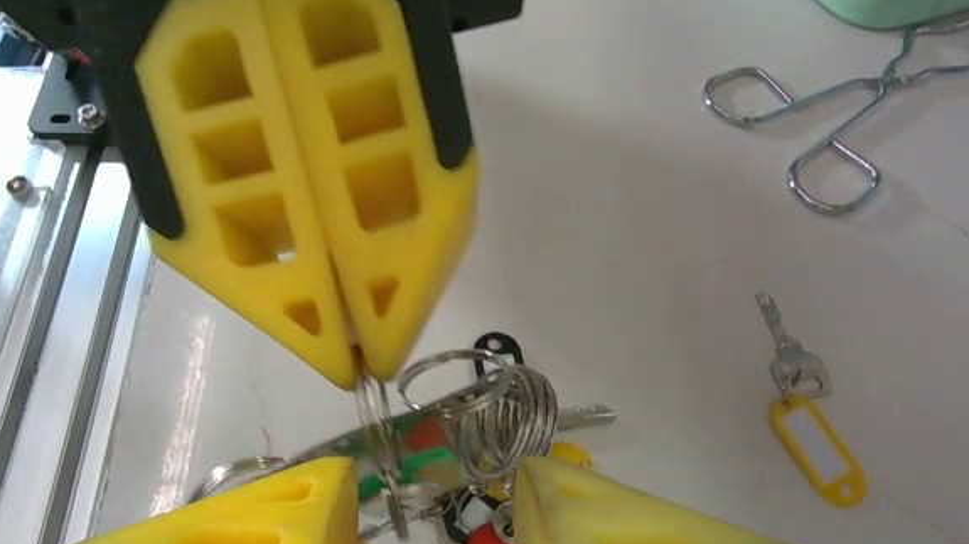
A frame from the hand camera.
range to the yellow tag at <840, 480> from gripper tips	25.4 cm
gap fingertips the forceps at <833, 140>	35.8 cm
